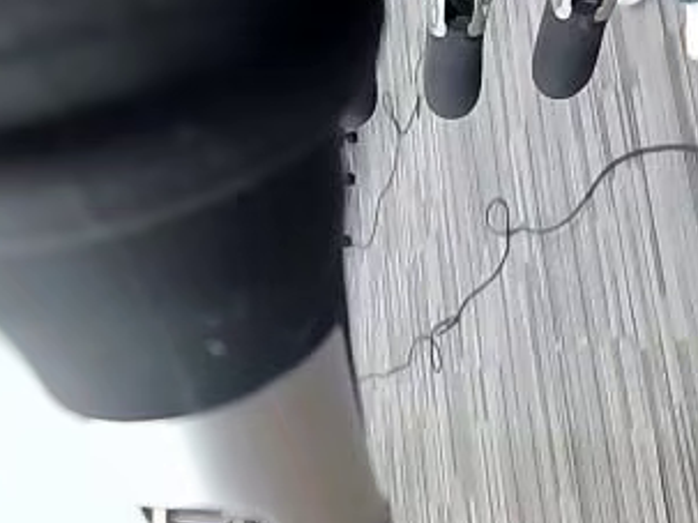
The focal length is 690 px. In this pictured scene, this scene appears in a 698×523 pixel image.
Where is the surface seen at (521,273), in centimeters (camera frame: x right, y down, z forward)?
(40.6, 2.6, 164.4)

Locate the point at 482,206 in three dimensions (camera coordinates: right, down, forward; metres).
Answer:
(0.350, -0.147, 1.841)

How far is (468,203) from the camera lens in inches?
75.91

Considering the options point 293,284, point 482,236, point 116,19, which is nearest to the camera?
point 116,19

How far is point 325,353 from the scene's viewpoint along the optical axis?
7.7cm

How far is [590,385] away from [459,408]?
27.60 inches

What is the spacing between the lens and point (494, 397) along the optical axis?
1814 mm

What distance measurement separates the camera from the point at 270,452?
7.9 centimetres

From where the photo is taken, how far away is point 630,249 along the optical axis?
4.050 feet

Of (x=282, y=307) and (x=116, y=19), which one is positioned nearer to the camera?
(x=116, y=19)

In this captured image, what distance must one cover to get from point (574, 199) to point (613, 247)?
16.8 cm

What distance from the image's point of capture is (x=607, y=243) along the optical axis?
130.7 centimetres

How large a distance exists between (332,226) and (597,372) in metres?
1.380

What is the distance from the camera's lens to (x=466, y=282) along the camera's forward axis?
6.442 feet

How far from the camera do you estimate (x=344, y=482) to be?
0.290ft

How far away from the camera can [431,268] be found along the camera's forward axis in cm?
221.4

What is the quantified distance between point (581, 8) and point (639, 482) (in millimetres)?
1263

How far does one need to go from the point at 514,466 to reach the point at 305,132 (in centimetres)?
177.3

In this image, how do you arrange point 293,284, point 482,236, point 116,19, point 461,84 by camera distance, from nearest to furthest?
point 116,19
point 293,284
point 461,84
point 482,236

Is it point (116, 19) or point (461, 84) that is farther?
point (461, 84)

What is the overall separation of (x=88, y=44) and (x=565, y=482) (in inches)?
62.49

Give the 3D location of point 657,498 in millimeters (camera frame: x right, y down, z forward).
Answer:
(527, 406, 1182)

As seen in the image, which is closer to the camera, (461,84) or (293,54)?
(293,54)
